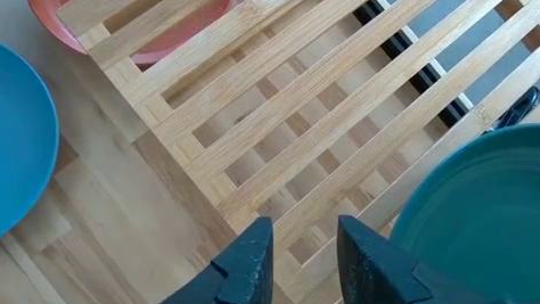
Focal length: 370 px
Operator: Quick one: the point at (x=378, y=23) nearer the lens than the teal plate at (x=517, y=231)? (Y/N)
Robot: N.
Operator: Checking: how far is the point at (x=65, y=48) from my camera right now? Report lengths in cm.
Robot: 36.8 centimeters.
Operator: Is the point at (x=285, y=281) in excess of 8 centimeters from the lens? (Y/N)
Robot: Y.
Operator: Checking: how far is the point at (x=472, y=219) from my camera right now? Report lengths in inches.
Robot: 7.6 inches.
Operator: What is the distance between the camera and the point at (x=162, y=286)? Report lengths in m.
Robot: 0.339 meters.
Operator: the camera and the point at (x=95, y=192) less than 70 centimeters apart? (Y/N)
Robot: Y.
